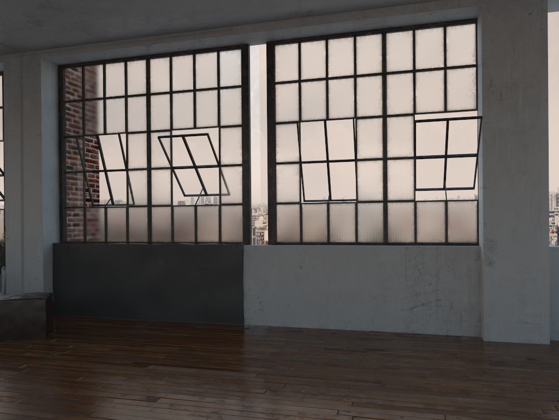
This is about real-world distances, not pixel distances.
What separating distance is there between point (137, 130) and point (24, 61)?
164 centimetres

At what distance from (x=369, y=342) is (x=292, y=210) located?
5.46ft

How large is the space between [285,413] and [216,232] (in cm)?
303

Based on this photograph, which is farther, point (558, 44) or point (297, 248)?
point (558, 44)

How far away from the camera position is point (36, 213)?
234 inches

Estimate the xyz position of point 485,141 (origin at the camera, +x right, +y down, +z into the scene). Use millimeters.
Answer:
(1940, -774, 4568)

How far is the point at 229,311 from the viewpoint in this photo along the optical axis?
5.43 meters

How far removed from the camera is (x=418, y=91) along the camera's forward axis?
5.04m

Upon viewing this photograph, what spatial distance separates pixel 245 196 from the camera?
5521 mm

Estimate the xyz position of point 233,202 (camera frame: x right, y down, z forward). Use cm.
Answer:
(-53, -24, 559)

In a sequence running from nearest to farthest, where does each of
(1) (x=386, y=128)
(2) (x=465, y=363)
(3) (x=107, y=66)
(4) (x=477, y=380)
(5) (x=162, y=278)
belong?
(4) (x=477, y=380) < (2) (x=465, y=363) < (1) (x=386, y=128) < (5) (x=162, y=278) < (3) (x=107, y=66)

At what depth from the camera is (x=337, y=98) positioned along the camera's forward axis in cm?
526

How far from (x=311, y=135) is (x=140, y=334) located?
109 inches

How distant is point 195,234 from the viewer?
225 inches

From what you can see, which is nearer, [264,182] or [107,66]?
[107,66]

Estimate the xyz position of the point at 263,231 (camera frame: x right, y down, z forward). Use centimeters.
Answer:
(-109, 56, 3382)

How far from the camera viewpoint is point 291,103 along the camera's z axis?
5.40m

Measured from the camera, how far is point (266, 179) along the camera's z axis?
111 ft

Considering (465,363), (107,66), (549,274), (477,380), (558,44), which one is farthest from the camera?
(558,44)

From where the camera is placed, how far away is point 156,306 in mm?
5685

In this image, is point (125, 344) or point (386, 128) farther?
point (386, 128)

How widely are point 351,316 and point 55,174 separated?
4.07 meters

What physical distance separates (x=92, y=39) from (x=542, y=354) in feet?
18.5
